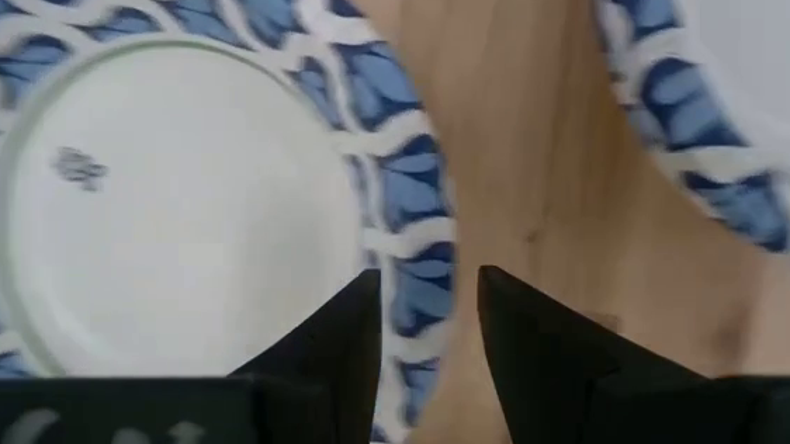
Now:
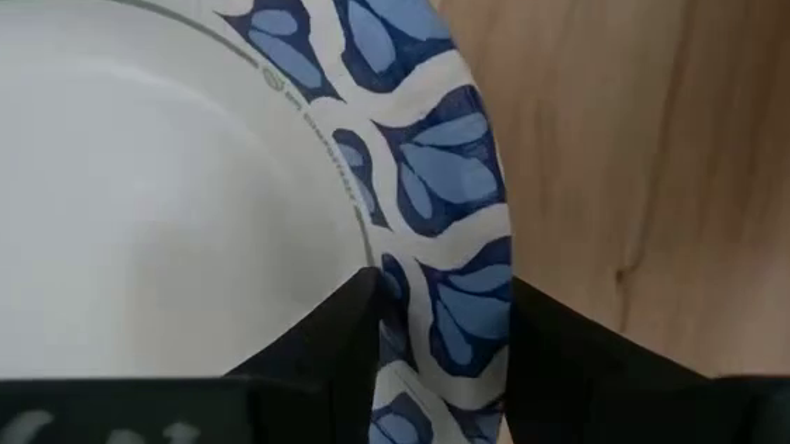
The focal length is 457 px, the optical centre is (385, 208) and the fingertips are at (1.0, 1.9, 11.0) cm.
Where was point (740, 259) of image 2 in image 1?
[610, 236]
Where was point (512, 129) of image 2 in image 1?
[449, 129]
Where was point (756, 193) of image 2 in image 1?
[617, 190]
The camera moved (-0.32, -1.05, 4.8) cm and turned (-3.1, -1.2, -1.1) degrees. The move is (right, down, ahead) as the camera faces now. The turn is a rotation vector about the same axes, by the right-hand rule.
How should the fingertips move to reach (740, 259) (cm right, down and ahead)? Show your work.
Same point in image 1: (610, 236)
Lens distortion: small
Without the rotation = (610, 236) rotated by (3.1, 1.2, 1.1) degrees = (621, 216)
Disparity in x = 621 − 740 = -119 px
Pixels from centre = 621 − 385 = 236 px
Depth = (focal length × move right − pixels from centre × move ahead) / disparity = (457 × (-0.32) − 236 × 4.8) / (-119) = (-146.24 − 1132.8) / (-119) = -1279.04 / (-119) = 10.7 cm
Right of the camera = (x − centre x) × depth / focal length = (740 − 385) × 10.7 / 457 = 8.3 cm
Down from the camera = (y − centre y) × depth / focal length = (259 − 208) × 10.7 / 457 = 1.2 cm
Offset = (right, down, depth) − fingertips = (8.3, 1.2, 10.7) − (1.0, 1.9, 11.0) = (7.3, -0.7, -0.3) cm
Between the fingers? no
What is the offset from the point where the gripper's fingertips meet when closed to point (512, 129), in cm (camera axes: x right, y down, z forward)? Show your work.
Same point in image 1: (449, 129)
Lens distortion: small
Without the rotation = (449, 129) rotated by (3.1, 1.2, 1.1) degrees = (461, 104)
Disparity in x = 461 − 512 = -51 px
Pixels from centre = 461 − 385 = 76 px
Depth = (focal length × move right − pixels from centre × move ahead) / disparity = (457 × (-0.32) − 76 × 4.8) / (-51) = (-146.24 − 364.8) / (-51) = -511.04 / (-51) = 10.0 cm
Right of the camera = (x − centre x) × depth / focal length = (512 − 385) × 10.0 / 457 = 2.8 cm
Down from the camera = (y − centre y) × depth / focal length = (129 − 208) × 10.0 / 457 = -1.7 cm
Offset = (right, down, depth) − fingertips = (2.8, -1.7, 10.0) − (1.0, 1.9, 11.0) = (1.8, -3.6, -1.0) cm
Between the fingers? no
